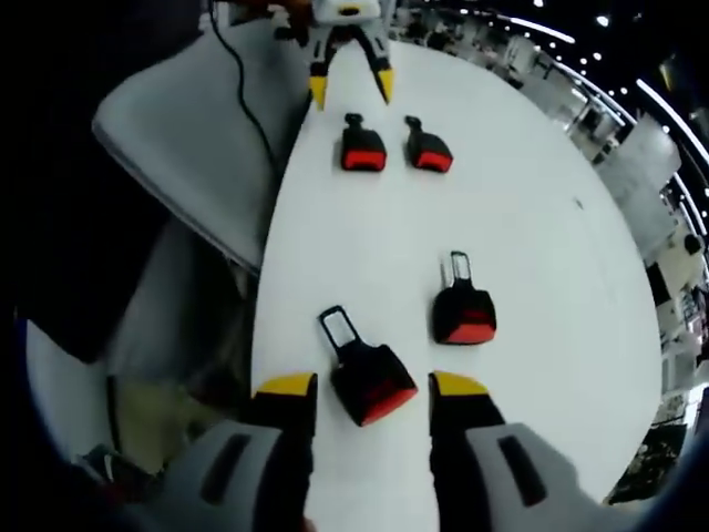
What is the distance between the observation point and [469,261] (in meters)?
0.215

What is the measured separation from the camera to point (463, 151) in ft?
1.065

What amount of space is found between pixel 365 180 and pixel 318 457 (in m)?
0.274

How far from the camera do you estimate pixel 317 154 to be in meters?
0.264

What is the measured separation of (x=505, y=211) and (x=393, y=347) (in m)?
0.247

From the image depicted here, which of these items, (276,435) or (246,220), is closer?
(276,435)

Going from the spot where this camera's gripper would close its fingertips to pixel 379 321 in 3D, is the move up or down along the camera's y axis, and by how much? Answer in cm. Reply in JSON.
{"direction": "up", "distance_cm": 2.1}

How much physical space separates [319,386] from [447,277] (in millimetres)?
149

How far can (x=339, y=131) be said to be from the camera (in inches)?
11.57

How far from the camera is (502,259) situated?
0.237m

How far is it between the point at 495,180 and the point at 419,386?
1.046 ft

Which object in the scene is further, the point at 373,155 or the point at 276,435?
the point at 373,155

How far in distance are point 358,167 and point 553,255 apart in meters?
0.302

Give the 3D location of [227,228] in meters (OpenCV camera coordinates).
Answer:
(-0.106, -0.034, 0.161)

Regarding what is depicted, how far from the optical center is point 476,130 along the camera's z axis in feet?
1.256

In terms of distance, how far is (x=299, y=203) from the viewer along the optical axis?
0.226m

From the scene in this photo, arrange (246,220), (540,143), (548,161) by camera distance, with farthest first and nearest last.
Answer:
1. (540,143)
2. (548,161)
3. (246,220)

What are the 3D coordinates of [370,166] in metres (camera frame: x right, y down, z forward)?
(0.010, -0.121, 0.253)

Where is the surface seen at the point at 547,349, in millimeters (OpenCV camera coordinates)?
(214, 90, 197)

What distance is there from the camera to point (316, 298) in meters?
0.187

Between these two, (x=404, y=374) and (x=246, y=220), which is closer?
(x=404, y=374)

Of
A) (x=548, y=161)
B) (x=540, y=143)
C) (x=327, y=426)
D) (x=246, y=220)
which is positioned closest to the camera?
(x=327, y=426)

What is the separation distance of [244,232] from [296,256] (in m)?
0.052

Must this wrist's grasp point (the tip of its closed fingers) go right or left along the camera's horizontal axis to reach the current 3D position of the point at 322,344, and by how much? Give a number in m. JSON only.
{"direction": "left", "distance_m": 0.034}

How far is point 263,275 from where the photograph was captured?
188 mm

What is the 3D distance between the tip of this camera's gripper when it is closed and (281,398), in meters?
0.060

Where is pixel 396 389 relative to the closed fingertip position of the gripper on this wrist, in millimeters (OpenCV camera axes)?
(19, 17, 17)
